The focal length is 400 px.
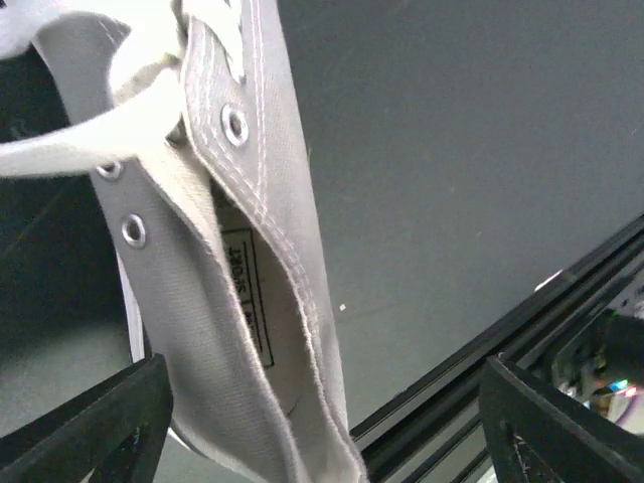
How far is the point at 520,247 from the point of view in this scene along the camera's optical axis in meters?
0.294

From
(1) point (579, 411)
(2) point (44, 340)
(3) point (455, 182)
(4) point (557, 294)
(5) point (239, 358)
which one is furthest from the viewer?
(4) point (557, 294)

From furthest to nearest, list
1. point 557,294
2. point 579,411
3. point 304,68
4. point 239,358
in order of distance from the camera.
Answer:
point 557,294
point 304,68
point 239,358
point 579,411

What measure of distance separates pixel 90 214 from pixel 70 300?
0.029 m

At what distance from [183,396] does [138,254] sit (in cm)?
3.8

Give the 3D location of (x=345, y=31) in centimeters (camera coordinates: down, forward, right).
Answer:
(-10.3, 19.0, 1.1)

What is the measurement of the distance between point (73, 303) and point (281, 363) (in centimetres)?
7.6

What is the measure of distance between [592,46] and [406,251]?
29.4 cm

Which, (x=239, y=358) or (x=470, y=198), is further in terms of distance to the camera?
(x=470, y=198)

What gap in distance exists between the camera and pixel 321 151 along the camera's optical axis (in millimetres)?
185

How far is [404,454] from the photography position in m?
0.230

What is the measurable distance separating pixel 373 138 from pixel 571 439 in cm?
16.8

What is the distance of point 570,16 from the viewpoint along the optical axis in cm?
32.3

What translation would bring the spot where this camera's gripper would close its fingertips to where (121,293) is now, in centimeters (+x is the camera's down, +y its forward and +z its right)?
(-1.6, 4.3, -7.2)

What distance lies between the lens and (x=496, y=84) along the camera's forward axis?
10.48 inches

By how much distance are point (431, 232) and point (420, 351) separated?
2.78 inches

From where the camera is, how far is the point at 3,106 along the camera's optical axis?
11.7cm

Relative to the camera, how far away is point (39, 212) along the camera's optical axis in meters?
0.124

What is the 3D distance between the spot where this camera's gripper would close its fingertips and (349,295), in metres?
0.104

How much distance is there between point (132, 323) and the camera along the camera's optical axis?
5.23 inches

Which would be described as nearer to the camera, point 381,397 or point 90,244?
point 90,244

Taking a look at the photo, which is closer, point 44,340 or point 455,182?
point 44,340

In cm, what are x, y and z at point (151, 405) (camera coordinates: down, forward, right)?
(3.4, 8.2, -3.6)

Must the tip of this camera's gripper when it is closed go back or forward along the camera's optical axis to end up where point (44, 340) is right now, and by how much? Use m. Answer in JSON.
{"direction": "forward", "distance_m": 0.030}

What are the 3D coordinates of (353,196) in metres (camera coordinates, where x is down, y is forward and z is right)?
(-0.024, 0.198, 0.015)

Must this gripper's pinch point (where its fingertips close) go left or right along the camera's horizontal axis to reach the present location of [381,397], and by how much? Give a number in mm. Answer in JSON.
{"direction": "right", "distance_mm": 32}

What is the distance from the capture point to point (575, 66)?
332mm
